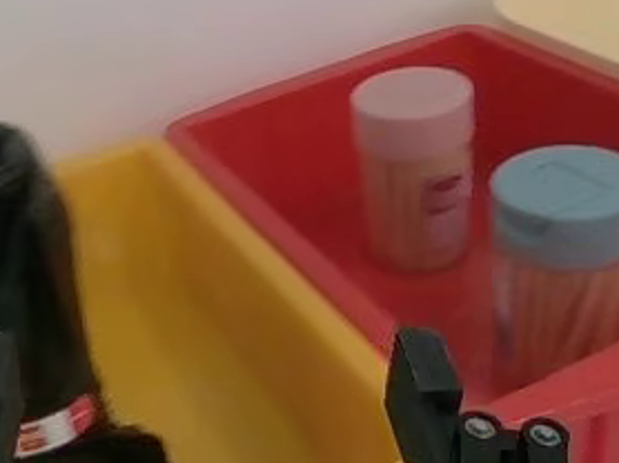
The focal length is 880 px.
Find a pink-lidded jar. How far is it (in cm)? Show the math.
Location: (413, 116)
Opposite edges: (413, 67), (413, 270)
Size in pixels = 270 - 67 = 203 px
Real size ~ 9.4 cm
Distance = focal length * real size / size in pixels = 880 * 9.4 / 203 = 40.7 cm
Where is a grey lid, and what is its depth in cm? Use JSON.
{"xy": [571, 205], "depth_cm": 29.6}
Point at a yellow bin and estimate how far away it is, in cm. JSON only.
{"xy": [221, 352], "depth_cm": 39.7}
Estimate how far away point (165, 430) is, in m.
0.371
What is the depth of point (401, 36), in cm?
51.7
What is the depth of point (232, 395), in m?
0.377
